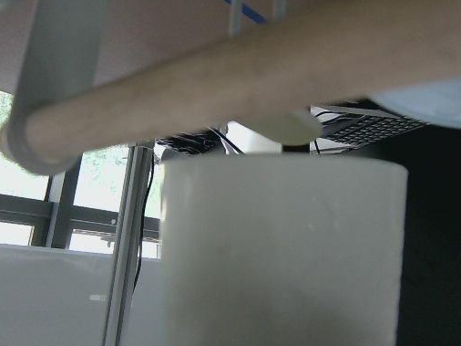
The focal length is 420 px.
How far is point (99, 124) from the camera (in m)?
0.081
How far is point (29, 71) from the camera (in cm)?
10.5
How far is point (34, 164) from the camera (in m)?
0.102
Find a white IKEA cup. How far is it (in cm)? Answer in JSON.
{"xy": [281, 251], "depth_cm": 8.5}
